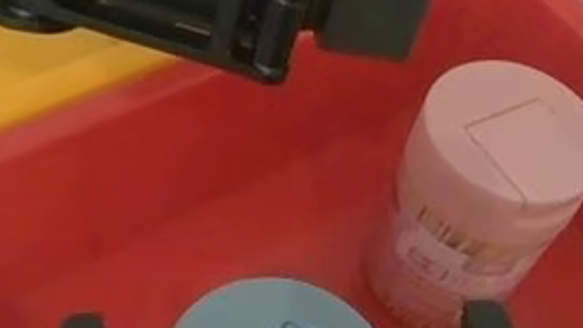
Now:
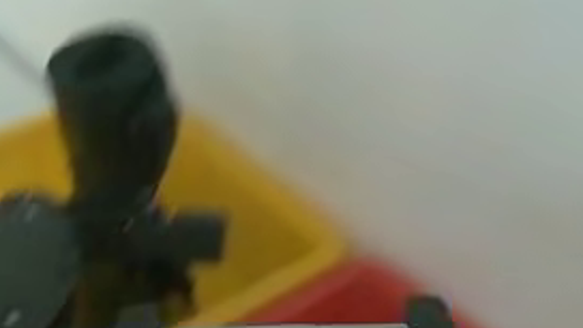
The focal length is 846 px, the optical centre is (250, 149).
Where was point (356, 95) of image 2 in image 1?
out of view
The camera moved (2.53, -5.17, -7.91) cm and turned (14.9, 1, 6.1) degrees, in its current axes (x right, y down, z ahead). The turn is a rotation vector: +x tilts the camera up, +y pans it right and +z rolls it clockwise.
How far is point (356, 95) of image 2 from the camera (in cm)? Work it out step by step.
Same point in image 1: out of view, so can't triangulate
Depth ≈ 37.7 cm
